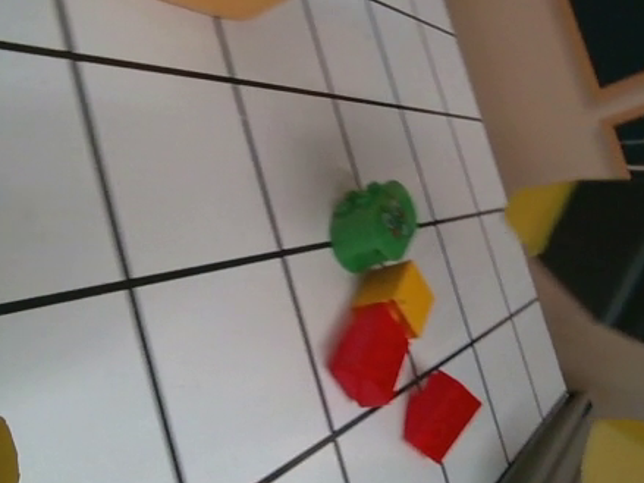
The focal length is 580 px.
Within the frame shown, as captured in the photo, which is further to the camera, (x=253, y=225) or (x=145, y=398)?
(x=253, y=225)

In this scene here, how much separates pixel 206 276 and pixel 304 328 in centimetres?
7.0

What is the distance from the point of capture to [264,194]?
12.38 inches

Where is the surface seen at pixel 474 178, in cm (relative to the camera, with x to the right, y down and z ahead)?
(14.9, -6.2, 57.5)

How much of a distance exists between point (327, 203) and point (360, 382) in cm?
11.2

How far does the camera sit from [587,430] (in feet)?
2.02

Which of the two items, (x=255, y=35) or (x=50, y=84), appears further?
(x=255, y=35)

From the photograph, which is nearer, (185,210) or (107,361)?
(107,361)

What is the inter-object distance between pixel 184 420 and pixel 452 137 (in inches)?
16.07

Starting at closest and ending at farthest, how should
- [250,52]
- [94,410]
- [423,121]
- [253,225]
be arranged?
1. [94,410]
2. [253,225]
3. [250,52]
4. [423,121]

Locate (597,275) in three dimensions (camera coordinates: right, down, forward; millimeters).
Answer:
(103, 13, 223)

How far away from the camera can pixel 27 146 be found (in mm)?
212

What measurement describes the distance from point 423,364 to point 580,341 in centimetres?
34.7

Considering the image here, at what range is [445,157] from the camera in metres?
0.53

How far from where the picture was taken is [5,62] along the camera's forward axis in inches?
8.38

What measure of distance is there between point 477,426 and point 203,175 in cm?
29.0

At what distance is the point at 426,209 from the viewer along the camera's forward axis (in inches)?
18.48

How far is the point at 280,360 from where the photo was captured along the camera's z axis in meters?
0.29

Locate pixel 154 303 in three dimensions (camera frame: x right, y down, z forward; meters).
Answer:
(-0.070, 0.026, 0.240)

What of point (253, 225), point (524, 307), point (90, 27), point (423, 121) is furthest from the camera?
point (524, 307)

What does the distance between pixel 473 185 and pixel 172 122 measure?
36.4cm

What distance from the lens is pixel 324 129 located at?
1.252 feet

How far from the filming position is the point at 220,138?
0.982 ft
